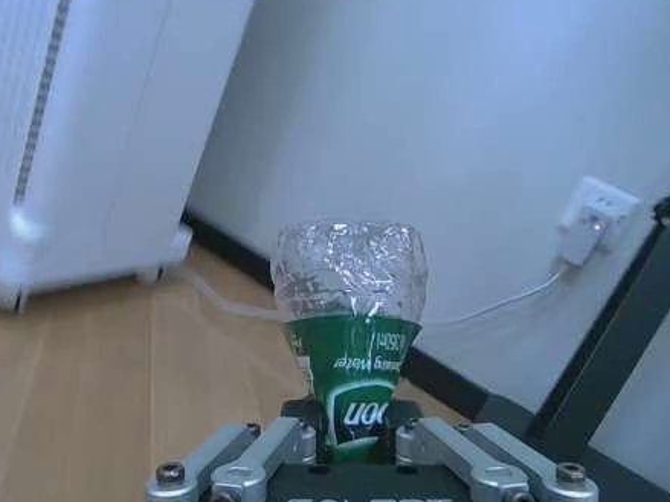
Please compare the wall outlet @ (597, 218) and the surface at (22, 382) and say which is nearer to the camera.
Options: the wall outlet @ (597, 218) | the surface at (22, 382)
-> the surface at (22, 382)
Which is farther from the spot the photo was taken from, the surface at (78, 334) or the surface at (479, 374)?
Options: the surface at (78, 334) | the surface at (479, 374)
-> the surface at (479, 374)
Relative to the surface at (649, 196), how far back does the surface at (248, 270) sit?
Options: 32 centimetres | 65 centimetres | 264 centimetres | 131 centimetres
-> 32 centimetres
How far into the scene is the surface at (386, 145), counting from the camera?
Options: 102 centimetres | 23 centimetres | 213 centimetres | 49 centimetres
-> 102 centimetres
